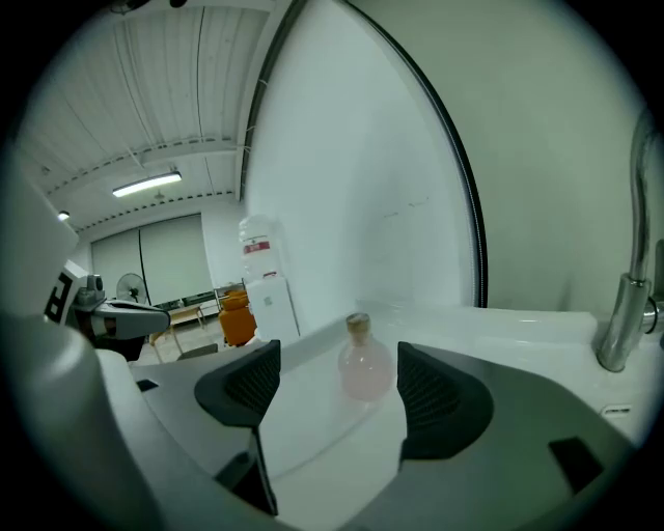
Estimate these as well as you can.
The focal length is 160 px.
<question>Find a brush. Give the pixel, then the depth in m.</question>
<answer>No brush in view, so I can't say.</answer>
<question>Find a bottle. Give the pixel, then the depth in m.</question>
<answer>column 364, row 368, 0.170 meters</answer>
